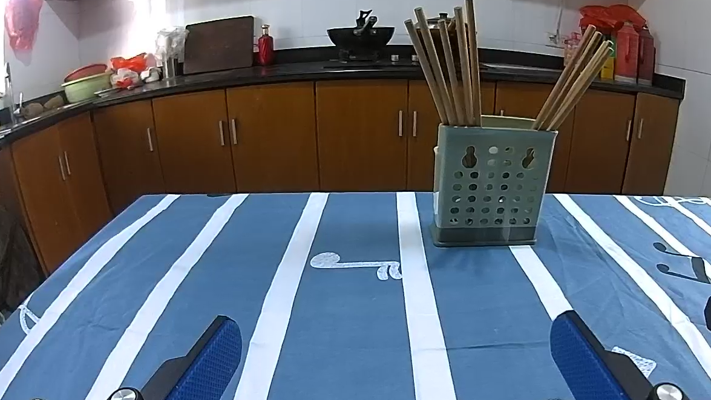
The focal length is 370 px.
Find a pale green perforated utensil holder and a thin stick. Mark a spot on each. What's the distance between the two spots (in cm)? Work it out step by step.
Pale green perforated utensil holder: pixel (489, 170), depth ≈ 39.7 cm
Thin stick: pixel (412, 33), depth ≈ 30.7 cm
Difference across the image ≈ 14.3 cm
Depth difference = 39.7 − 30.7 = 9.0 cm
Total distance = √(difference across the image² + depth difference²) = √(14.3² + 9.0²) = 16.9 cm
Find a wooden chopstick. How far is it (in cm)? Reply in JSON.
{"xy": [547, 110], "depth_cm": 36.5}
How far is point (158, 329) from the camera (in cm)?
27.6
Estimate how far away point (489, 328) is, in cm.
30.5
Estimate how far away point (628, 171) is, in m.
1.727
